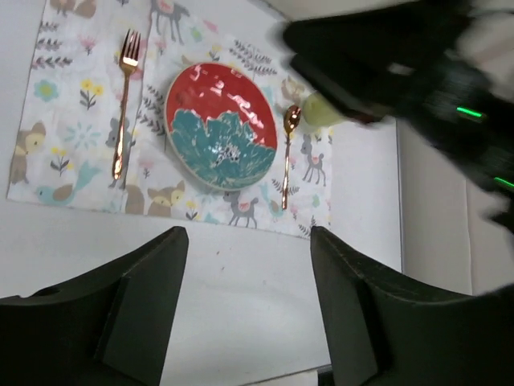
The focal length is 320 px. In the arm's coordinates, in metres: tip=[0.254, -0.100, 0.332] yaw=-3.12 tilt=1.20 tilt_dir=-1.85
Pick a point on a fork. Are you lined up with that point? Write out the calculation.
Fork: at (129, 56)
Where the gripper would land if lowered straight down: (101, 251)
Gap right in the image: about 0.009 m
Gap up in the image: about 0.276 m
Image right, in the arm's axes = (cos(yaw), sin(yaw)) = (cos(-3.12), sin(-3.12)) = (-1.000, -0.022)
Image up, in the arm's axes = (-sin(yaw), cos(yaw)) = (0.022, -1.000)
Move = gap right * image right + gap up * image up = 0.009 * (-1.000, -0.022) + 0.276 * (0.022, -1.000) = (-0.003, -0.276) m
Target = tip + move = (0.254, -0.100) + (-0.003, -0.276) = (0.251, -0.376) m
Length of the move = sqrt((-0.003)^2 + (-0.276)^2) = 0.276 m
Lined up (within 0.02 m)? 0.276 >= 0.02, so no
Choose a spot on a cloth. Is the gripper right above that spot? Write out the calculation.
Cloth: at (61, 166)
Where the gripper would land if lowered straight down: (101, 251)
Gap right in the image: about -0.056 m
Gap up in the image: about 0.102 m
Image right, in the arm's axes = (cos(yaw), sin(yaw)) = (cos(-3.12), sin(-3.12)) = (-1.000, -0.022)
Image up, in the arm's axes = (-sin(yaw), cos(yaw)) = (0.022, -1.000)
Move = gap right * image right + gap up * image up = -0.056 * (-1.000, -0.022) + 0.102 * (0.022, -1.000) = (0.058, -0.101) m
Target = tip + move = (0.254, -0.100) + (0.058, -0.101) = (0.312, -0.201) m
Length of the move = sqrt(0.058^2 + (-0.101)^2) = 0.116 m
Lined up (within 0.02 m)? 0.116 >= 0.02, so no
